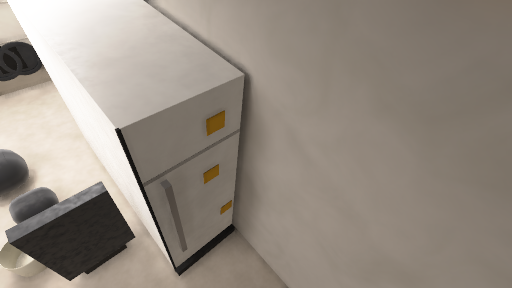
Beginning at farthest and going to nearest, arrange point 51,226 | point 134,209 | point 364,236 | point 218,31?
point 134,209, point 51,226, point 218,31, point 364,236

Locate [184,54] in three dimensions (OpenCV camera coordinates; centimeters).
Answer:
(-37.8, -47.4, 138.5)

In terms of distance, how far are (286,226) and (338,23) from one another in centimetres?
138.6

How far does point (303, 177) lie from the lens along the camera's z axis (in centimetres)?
142.2

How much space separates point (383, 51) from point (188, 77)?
84.8 centimetres

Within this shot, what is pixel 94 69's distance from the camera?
1.22m

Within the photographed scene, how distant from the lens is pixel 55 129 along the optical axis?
3.30 metres

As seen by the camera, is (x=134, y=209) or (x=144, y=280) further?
(x=134, y=209)

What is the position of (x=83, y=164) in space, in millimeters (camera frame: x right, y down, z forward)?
(-1984, 236, 3009)

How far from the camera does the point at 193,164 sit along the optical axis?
1.50 m

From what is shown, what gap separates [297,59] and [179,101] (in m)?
0.53

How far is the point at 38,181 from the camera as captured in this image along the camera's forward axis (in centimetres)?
281.1

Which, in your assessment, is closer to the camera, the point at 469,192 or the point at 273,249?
the point at 469,192

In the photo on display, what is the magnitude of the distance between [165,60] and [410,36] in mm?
1081

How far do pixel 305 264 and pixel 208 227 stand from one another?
2.837 feet

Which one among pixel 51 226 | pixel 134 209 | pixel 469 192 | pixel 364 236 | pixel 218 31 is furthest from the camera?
pixel 134 209

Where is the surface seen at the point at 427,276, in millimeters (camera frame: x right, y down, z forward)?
(722, 558, 1102)

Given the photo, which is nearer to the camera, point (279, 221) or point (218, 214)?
point (279, 221)

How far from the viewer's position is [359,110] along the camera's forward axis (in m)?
0.97

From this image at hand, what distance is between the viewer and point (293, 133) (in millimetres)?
1309

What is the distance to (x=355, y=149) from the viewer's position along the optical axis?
1.07 metres

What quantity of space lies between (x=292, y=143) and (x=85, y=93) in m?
0.99

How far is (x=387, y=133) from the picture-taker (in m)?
0.93
